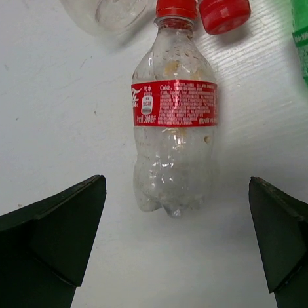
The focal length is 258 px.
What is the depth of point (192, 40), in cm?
18.3
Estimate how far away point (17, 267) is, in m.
0.073
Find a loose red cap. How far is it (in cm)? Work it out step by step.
Location: (225, 9)
Endpoints: (200, 14), (250, 14)
Size in the image = 250 − 200 = 50 px
Physical size ≈ 3.2 cm
Depth = focal length × physical size / size in the image = 258 × 3.2 / 50 = 16.5 cm
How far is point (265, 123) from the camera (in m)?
0.208
